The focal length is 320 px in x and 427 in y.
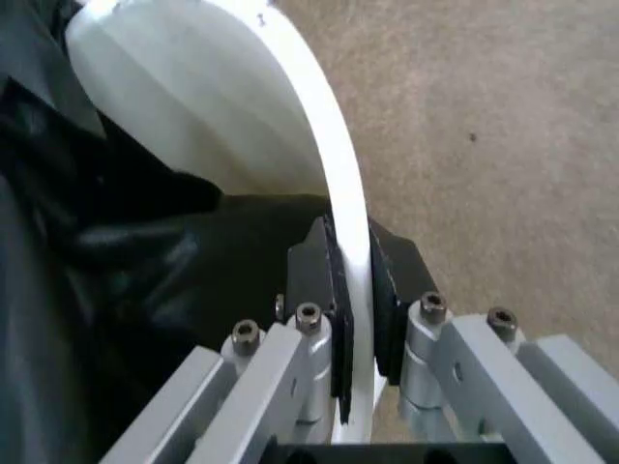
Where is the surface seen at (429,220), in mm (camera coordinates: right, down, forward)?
(140, -11, 358)

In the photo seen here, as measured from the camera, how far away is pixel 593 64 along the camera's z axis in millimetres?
344

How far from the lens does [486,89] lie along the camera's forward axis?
0.374 meters

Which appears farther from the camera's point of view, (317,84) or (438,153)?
(438,153)

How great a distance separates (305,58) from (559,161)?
34.6cm

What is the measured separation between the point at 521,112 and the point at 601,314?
0.177 m

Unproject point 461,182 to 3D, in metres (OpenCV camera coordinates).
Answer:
(0.177, -0.044, 0.358)

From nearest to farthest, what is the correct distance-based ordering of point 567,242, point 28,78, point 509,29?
point 28,78
point 567,242
point 509,29

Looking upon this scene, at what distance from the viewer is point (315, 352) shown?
0.082m

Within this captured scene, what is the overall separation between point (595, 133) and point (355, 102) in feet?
0.866

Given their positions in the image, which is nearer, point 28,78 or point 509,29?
point 28,78

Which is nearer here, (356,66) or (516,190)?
(516,190)

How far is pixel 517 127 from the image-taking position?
35.4 centimetres

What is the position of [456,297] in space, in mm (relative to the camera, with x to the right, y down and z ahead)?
(161, 51, 335)

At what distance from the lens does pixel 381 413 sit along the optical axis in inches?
13.27

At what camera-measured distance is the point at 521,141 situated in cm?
35.0

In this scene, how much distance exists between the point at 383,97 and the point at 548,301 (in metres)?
0.254

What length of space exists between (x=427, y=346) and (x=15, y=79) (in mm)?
217

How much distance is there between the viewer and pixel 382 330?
0.328 ft

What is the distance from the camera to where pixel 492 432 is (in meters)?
0.064

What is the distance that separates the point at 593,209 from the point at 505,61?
15.8 cm

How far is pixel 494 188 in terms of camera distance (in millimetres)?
346

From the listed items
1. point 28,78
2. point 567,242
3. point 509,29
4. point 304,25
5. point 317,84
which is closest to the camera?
point 317,84
